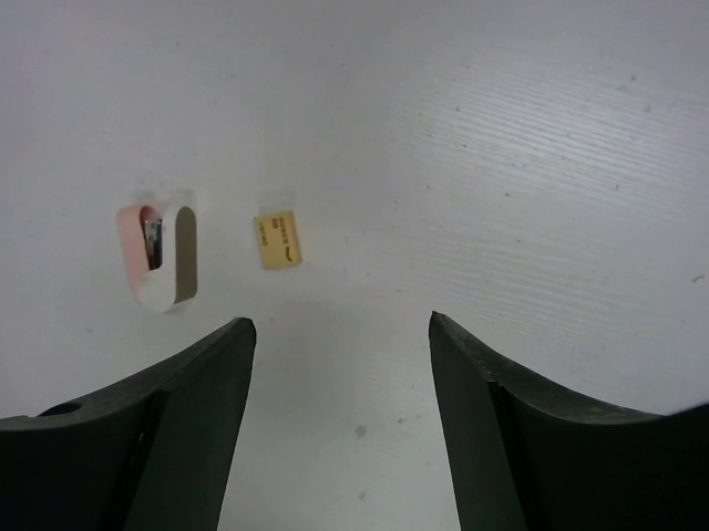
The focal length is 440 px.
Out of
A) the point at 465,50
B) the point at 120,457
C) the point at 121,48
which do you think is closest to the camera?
the point at 120,457

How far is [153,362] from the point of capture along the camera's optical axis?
295mm

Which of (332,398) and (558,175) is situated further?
(332,398)

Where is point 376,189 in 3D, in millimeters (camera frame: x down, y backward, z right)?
(-47, -261, 12)

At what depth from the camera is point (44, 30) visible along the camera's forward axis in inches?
10.76

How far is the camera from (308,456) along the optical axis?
290mm

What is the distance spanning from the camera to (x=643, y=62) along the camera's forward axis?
0.234 meters

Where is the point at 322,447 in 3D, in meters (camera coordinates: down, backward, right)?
(0.118, -0.288, -0.022)

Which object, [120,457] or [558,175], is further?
[558,175]

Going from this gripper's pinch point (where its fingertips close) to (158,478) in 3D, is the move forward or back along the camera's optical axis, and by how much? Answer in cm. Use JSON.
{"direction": "back", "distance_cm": 7.1}

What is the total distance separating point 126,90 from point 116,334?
0.160 m

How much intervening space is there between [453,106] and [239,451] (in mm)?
260

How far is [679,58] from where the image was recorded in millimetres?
232

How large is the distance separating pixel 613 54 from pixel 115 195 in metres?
0.308

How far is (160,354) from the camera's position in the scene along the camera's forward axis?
0.963 feet

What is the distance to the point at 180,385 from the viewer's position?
3.46 inches

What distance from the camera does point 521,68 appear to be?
9.54 inches

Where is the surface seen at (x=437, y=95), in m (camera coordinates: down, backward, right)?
(-0.099, -0.250, 0.046)

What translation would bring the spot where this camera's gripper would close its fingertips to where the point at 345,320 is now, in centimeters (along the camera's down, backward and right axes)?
(1.3, -12.5, -0.2)

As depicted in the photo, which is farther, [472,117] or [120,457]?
[472,117]

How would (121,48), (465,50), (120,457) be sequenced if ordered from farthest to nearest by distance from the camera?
(121,48) > (465,50) > (120,457)

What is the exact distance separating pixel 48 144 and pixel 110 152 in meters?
0.044

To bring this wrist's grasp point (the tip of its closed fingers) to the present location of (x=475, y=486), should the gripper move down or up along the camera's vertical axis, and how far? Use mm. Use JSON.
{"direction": "down", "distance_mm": 27}

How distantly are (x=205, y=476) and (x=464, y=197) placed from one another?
204mm

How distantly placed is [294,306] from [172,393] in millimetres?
194

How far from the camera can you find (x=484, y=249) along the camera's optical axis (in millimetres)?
258

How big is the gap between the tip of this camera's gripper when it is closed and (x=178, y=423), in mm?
71
